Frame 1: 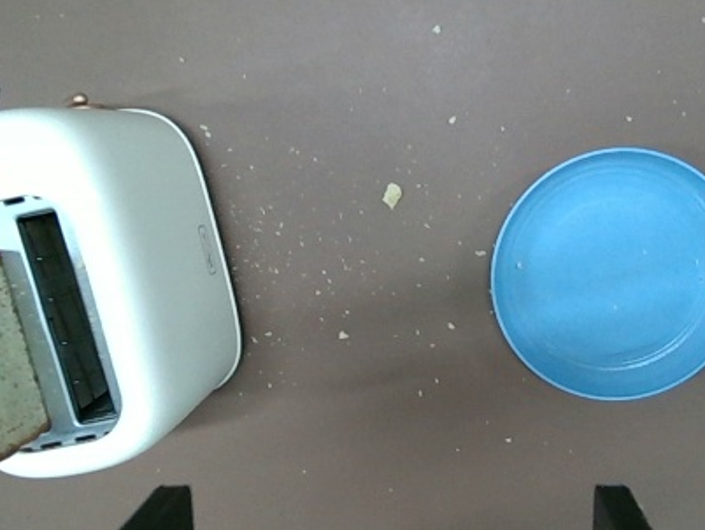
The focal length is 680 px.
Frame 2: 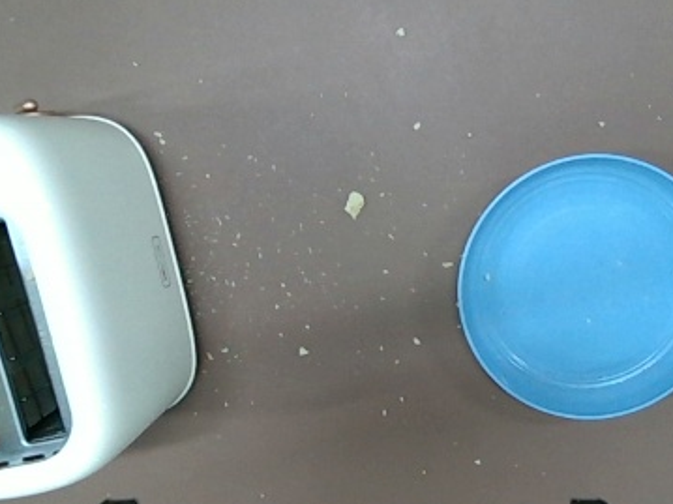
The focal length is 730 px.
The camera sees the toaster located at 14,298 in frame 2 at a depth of 17.3 in.
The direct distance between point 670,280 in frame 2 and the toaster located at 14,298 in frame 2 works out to 17.5 in.
